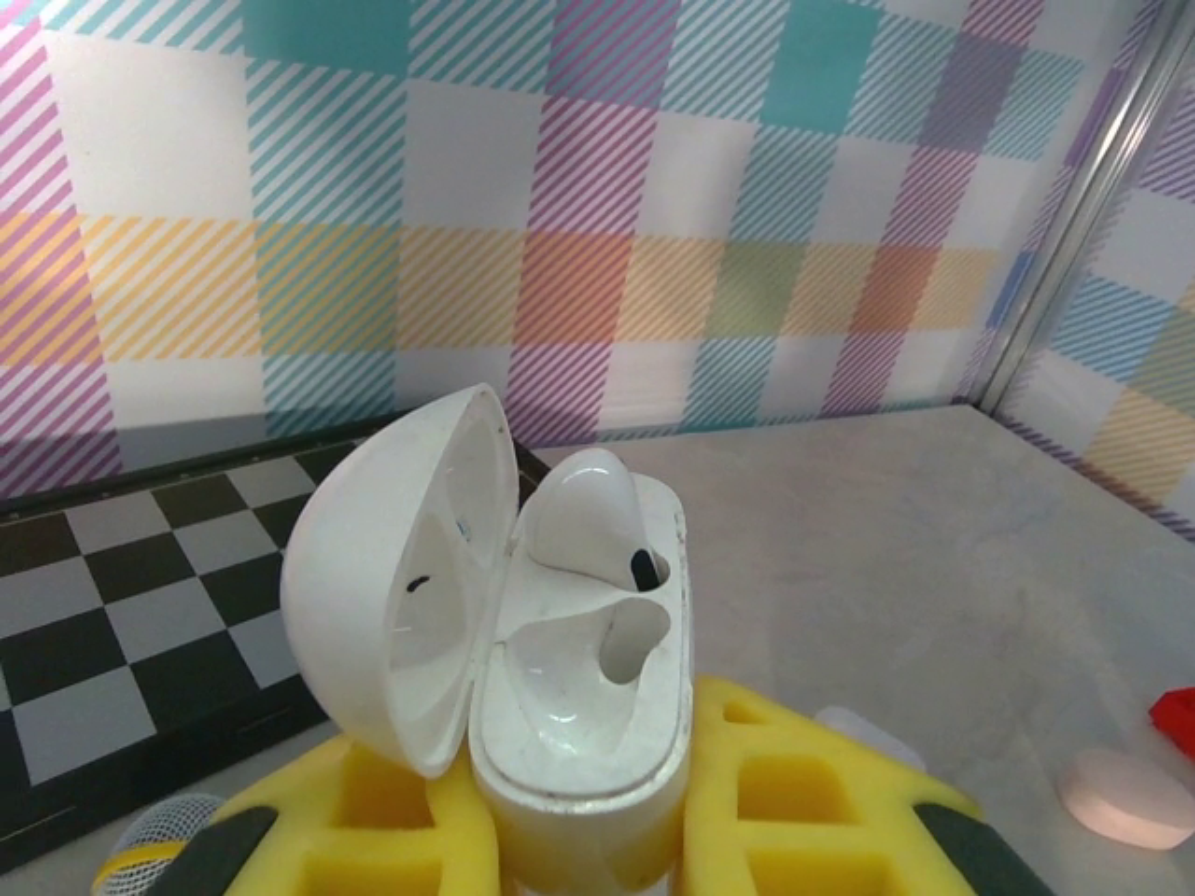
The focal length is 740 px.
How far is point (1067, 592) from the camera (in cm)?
54.3
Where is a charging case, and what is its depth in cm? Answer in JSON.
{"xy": [579, 728], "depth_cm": 6.5}
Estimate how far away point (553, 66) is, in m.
0.461
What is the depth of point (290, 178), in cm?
43.0
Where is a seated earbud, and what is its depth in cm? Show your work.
Position in the image: (598, 514)
Edges: (523, 541), (640, 512)
Size in pixels = sqrt((640 - 523)^2 + (541 - 512)^2) = 121 px
Physical size ≈ 1.4 cm
Distance from the camera = focal length * physical size / size in pixels = 740 * 1.4 / 121 = 8.6 cm
